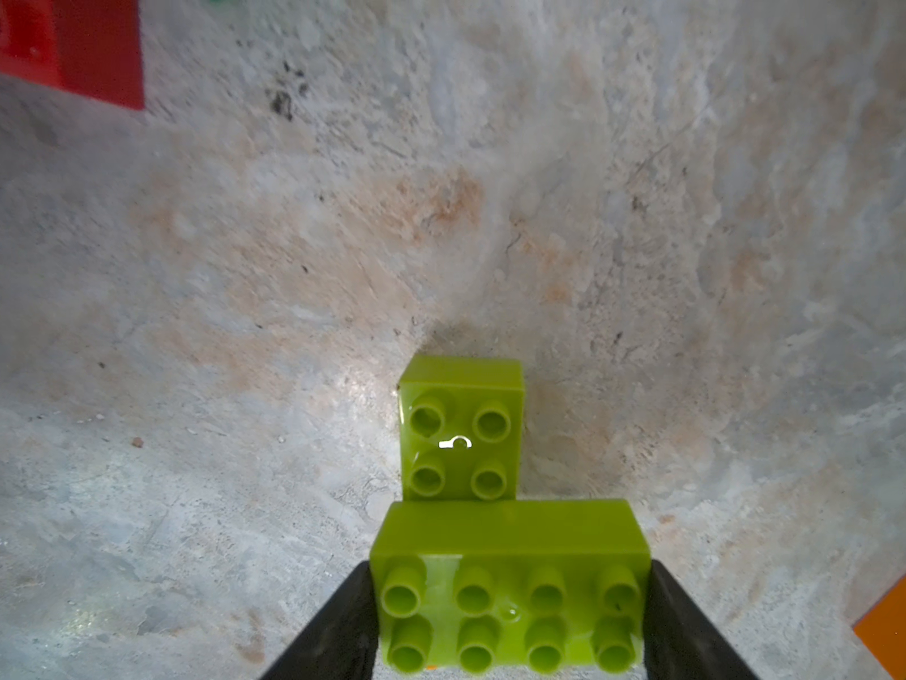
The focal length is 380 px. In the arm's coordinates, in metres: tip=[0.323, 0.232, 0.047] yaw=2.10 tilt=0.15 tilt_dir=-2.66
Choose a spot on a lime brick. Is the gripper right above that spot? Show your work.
Lime brick: at (507, 612)
Going straight down, the gripper lands at: (506, 575)
Error right in the picture ≈ 0.001 m
Error up in the picture ≈ -0.002 m
Picture right, in the arm's axes = (cos(yaw), sin(yaw)) = (cos(2.10), sin(2.10)) = (-0.505, 0.863)
Picture up, in the arm's axes = (-sin(yaw), cos(yaw)) = (-0.863, -0.505)
Move = error right * picture right + error up * picture up = 0.001 * (-0.505, 0.863) + (-0.002) * (-0.863, -0.505) = (0.001, 0.002) m
Goal = tip + move = (0.323, 0.232) + (0.001, 0.002) = (0.324, 0.234) m
Length of the move = sqrt(0.001^2 + 0.002^2) = 0.002 m
Lined up (within 0.02 m)? 0.002 < 0.02, so yes
